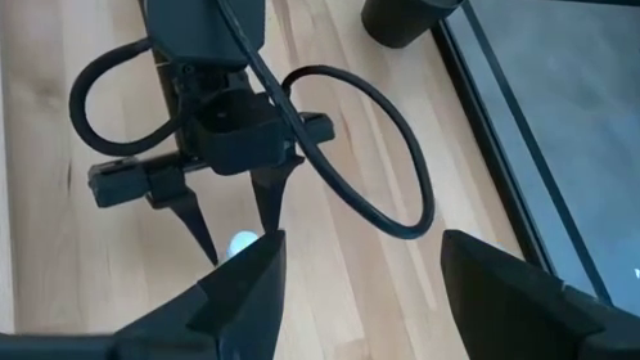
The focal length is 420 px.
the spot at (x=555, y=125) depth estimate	211.4 cm
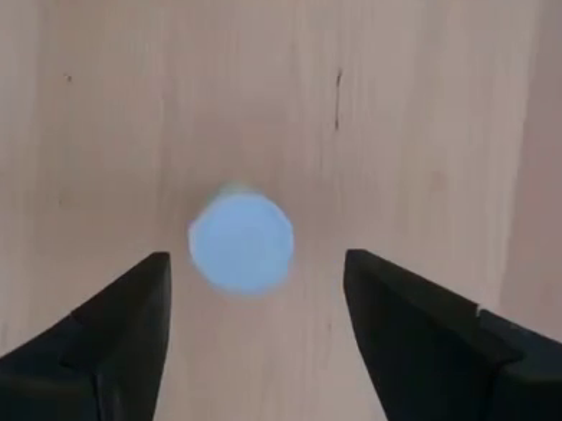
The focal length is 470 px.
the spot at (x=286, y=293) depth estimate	19.0 cm
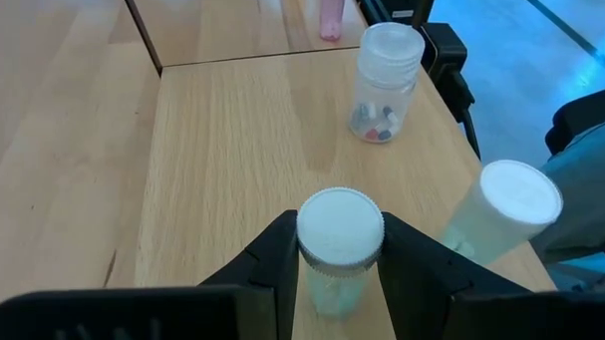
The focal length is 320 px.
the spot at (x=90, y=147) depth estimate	26.1 cm
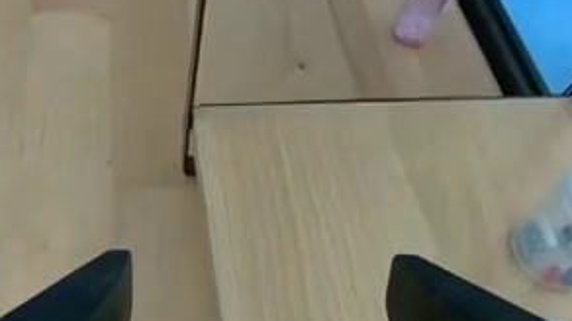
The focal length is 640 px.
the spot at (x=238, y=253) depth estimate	25.1 cm
